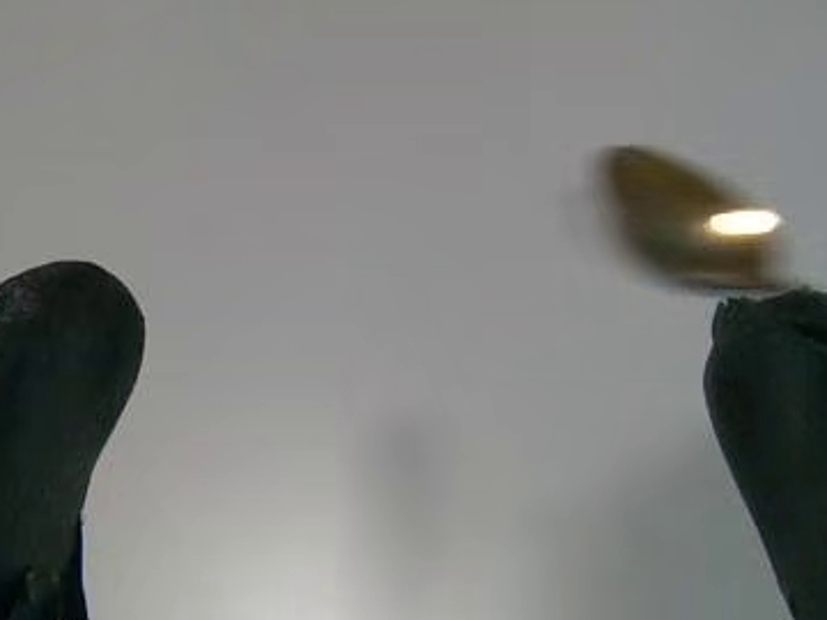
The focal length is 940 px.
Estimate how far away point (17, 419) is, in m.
0.07
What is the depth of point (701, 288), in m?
0.25
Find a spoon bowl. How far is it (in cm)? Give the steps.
Location: (681, 207)
Endpoints: (598, 182), (791, 278)
Size in the image = √((791 − 598)² + (278 − 182)²) = 216 px
Physical size ≈ 5.9 cm
Distance = focal length × physical size ÷ size in the image = 940 × 5.9 ÷ 216 = 25.7 cm
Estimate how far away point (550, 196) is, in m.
0.29
